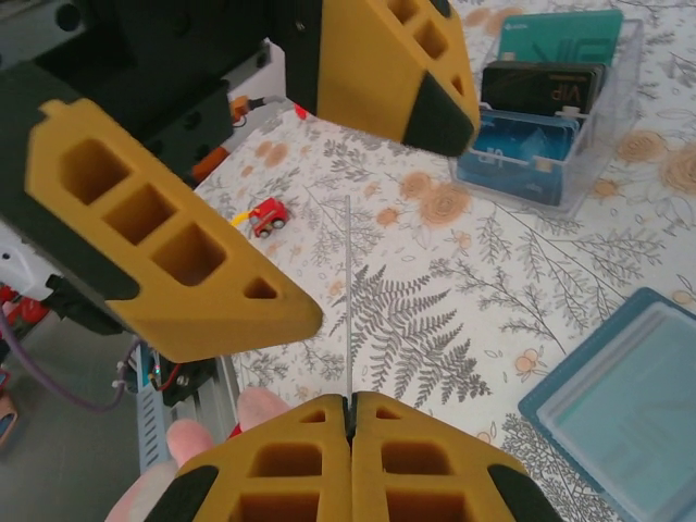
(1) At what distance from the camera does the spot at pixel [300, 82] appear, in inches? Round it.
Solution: 6 in.
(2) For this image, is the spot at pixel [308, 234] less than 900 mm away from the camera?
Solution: yes
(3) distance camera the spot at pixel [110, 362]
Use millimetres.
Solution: It's 566 mm away.
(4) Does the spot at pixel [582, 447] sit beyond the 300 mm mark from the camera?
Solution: no
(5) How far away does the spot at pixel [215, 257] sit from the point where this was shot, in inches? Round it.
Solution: The spot at pixel [215, 257] sits about 4 in away.
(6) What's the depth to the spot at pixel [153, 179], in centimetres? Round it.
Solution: Roughly 8 cm from the viewpoint.
